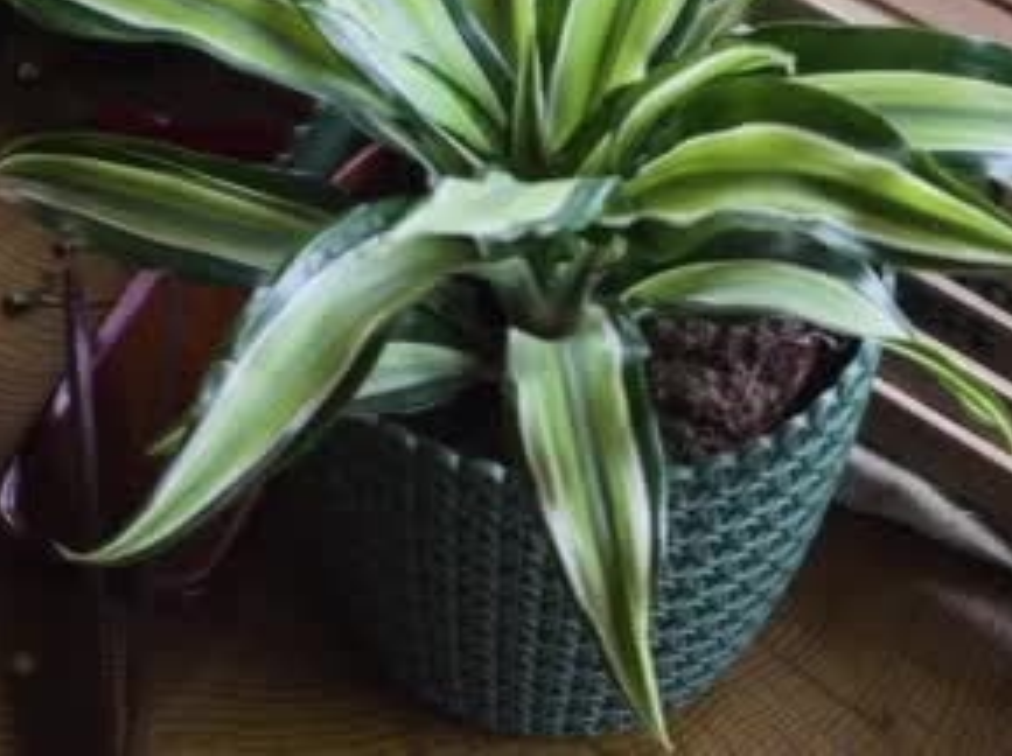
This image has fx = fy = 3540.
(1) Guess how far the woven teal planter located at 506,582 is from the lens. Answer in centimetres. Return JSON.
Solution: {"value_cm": 99.2}
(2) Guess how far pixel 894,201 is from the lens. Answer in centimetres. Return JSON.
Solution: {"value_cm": 87.4}
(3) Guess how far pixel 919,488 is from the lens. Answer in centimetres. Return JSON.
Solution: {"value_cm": 112.4}
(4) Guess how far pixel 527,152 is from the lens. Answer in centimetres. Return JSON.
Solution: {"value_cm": 92.8}
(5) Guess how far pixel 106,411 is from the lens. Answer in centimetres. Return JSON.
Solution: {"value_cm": 110.8}
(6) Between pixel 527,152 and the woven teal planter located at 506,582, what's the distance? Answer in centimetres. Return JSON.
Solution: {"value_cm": 13.7}
